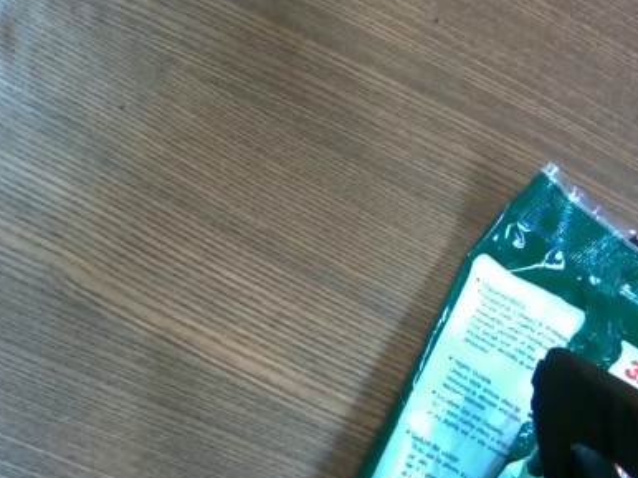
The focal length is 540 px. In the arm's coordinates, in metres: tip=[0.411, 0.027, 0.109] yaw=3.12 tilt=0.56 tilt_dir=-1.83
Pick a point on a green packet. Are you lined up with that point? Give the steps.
Green packet: pixel (567, 283)
Going straight down, the gripper lands at: (207, 302)
Offset right in the picture ≈ 0.154 m
Offset up in the picture ≈ 0.008 m
Picture right, in the arm's axes = (cos(yaw), sin(yaw)) = (cos(3.12), sin(3.12)) = (-1.000, 0.022)
Picture up, in the arm's axes = (-sin(yaw), cos(yaw)) = (-0.022, -1.000)
Move = offset right × picture right + offset up × picture up = 0.154 × (-1.000, 0.022) + 0.008 × (-0.022, -1.000) = (-0.154, -0.005) m
Target = tip + move = (0.411, 0.027) + (-0.154, -0.005) = (0.257, 0.022) m
Distance to move = √((-0.154)² + (-0.005)²) = 0.154 m
Lined up (within 0.02 m)? 0.154 ≥ 0.02, so no
